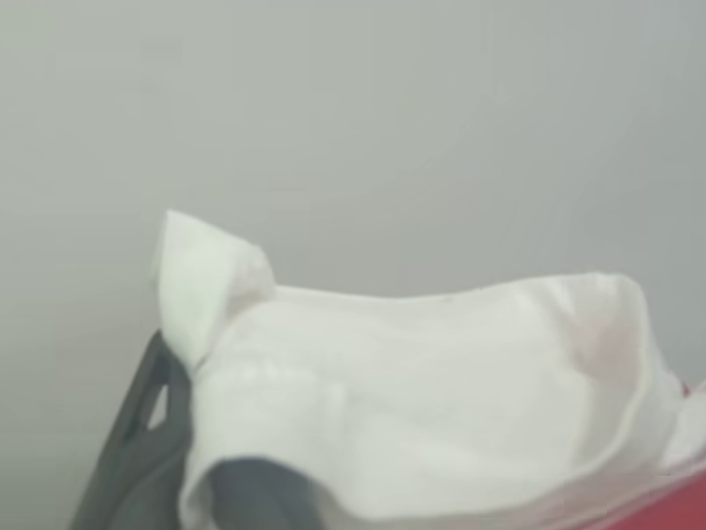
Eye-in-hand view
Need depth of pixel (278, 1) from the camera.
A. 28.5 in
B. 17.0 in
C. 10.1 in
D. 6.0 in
B.
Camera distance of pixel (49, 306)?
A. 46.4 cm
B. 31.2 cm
A.
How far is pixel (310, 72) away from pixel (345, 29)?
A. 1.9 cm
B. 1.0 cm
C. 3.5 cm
C.
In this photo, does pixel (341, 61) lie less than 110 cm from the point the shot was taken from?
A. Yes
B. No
A.
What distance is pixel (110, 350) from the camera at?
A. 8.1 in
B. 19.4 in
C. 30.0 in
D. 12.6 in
B.
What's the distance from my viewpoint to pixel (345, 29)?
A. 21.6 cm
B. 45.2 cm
B.
